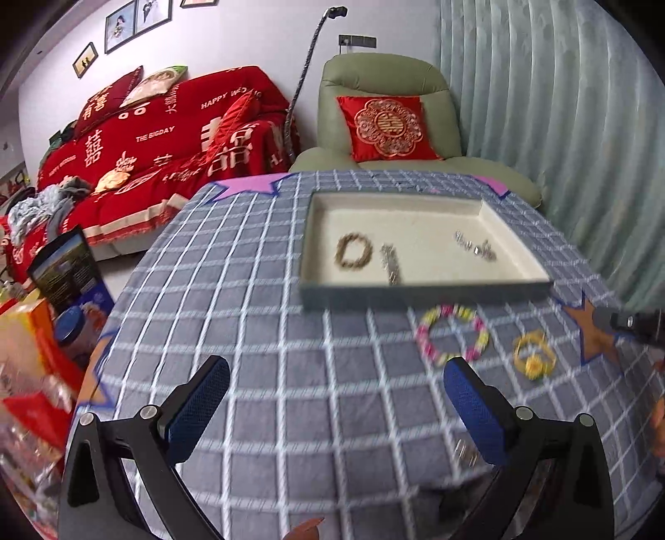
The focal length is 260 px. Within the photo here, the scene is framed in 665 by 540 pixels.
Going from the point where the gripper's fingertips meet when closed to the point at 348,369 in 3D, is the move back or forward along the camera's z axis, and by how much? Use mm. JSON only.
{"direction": "forward", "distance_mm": 64}

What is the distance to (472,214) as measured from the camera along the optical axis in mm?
386

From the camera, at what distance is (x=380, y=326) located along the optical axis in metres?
0.225

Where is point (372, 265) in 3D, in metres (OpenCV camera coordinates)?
(0.041, -0.021, 0.283)

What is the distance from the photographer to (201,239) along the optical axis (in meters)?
0.341

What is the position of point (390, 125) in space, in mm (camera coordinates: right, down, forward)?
(242, -703, 959)

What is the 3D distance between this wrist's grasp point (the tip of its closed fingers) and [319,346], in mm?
83

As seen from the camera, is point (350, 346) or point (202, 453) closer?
point (202, 453)

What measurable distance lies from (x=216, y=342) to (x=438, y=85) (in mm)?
1593

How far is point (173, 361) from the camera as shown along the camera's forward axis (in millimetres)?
192

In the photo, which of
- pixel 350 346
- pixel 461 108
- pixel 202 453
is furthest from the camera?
pixel 461 108

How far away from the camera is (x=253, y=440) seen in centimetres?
15.0

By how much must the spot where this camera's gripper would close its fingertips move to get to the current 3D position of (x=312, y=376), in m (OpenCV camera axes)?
(-0.018, 0.036, 0.059)

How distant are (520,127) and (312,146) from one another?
1.240 metres

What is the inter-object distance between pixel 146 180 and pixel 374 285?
4.194 feet

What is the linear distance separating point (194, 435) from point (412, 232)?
1.094 ft

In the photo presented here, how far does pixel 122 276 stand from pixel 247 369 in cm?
137.6

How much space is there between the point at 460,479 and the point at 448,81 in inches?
71.91

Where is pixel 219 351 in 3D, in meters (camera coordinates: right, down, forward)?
(-0.102, 0.059, 0.204)

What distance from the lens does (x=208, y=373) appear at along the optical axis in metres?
0.089

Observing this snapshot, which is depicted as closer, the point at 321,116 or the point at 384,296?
the point at 384,296

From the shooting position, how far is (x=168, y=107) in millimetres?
1057

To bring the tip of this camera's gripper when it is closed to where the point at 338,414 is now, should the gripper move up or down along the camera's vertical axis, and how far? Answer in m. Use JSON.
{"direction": "down", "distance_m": 0.058}

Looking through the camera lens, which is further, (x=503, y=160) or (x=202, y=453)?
(x=503, y=160)

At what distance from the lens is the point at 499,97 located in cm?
80.7

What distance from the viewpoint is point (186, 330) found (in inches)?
8.63

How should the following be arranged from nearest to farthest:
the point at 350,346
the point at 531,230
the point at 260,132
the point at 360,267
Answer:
1. the point at 350,346
2. the point at 360,267
3. the point at 531,230
4. the point at 260,132
